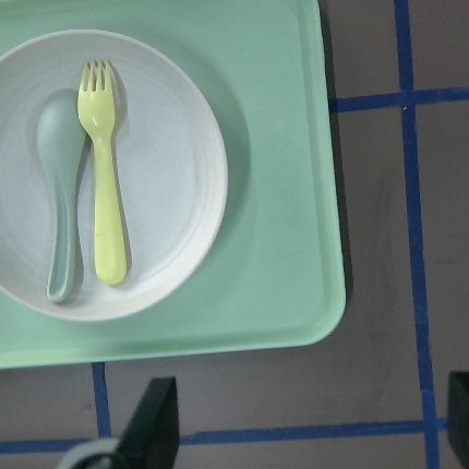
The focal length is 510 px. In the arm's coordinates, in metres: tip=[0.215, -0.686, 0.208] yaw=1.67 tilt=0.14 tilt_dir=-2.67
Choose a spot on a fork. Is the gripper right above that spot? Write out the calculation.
Fork: at (94, 103)
Where the gripper would land: (307, 296)
Gap right in the image ≈ -0.147 m
Gap up in the image ≈ 0.141 m
Image right, in the arm's axes = (cos(yaw), sin(yaw)) = (cos(1.67), sin(1.67)) = (-0.099, 0.995)
Image up, in the arm's axes = (-sin(yaw), cos(yaw)) = (-0.995, -0.099)
Move = gap right · image right + gap up · image up = -0.147 · (-0.099, 0.995) + 0.141 · (-0.995, -0.099) = (-0.126, -0.160) m
New position = tip + move = (0.215, -0.686) + (-0.126, -0.160) = (0.089, -0.846) m
Length of the move = √((-0.126)² + (-0.160)²) = 0.204 m
Lined up (within 0.02 m)? 0.204 ≥ 0.02, so no
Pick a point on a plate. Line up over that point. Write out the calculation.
Plate: at (169, 146)
Where the gripper would land: (307, 296)
Gap right in the image ≈ -0.097 m
Gap up in the image ≈ 0.111 m
Image right, in the arm's axes = (cos(yaw), sin(yaw)) = (cos(1.67), sin(1.67)) = (-0.099, 0.995)
Image up, in the arm's axes = (-sin(yaw), cos(yaw)) = (-0.995, -0.099)
Move = gap right · image right + gap up · image up = -0.097 · (-0.099, 0.995) + 0.111 · (-0.995, -0.099) = (-0.101, -0.108) m
New position = tip + move = (0.215, -0.686) + (-0.101, -0.108) = (0.114, -0.794) m
Length of the move = √((-0.101)² + (-0.108)²) = 0.148 m
Already lined up (within 0.02 m)? 0.148 ≥ 0.02, so no
